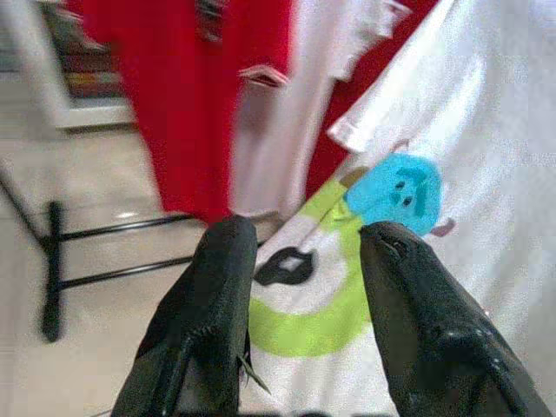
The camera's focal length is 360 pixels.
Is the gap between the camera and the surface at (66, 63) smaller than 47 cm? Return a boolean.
False

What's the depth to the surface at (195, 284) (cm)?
Roughly 7.0 cm.

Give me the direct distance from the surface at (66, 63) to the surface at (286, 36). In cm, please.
Roughly 77.2 cm.

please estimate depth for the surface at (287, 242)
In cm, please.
Roughly 37.2 cm.

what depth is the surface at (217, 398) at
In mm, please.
Roughly 69 mm.

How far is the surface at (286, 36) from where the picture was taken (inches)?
Roughly 17.8 in.

